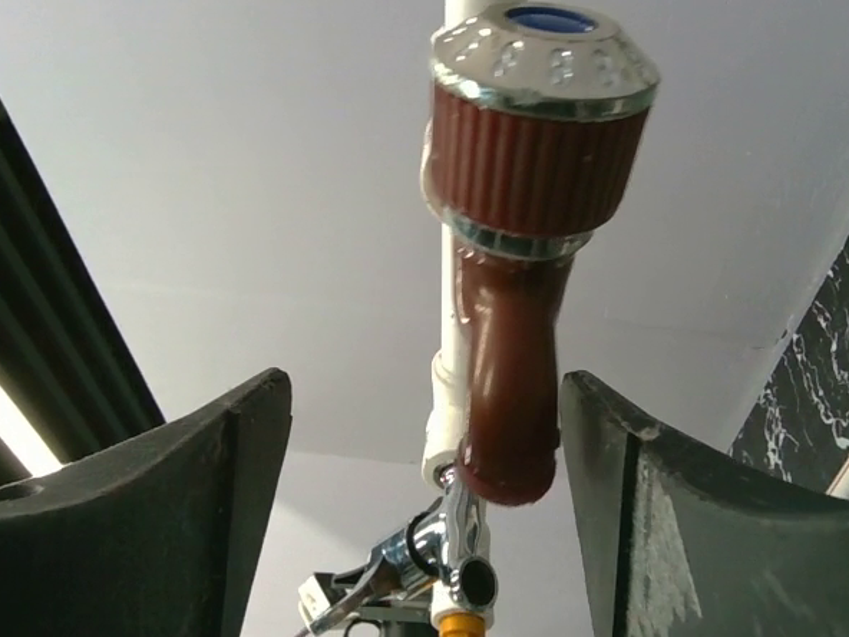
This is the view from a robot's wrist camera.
**Give me the fingertip distance to the dark reddish-brown faucet seen at (x=511, y=277). No need to be exact.**
The gap is 5 centimeters.

**how far is the round silver knob seen at (x=542, y=49) away from the gripper tips
No need to be exact.**
approx 8 centimeters

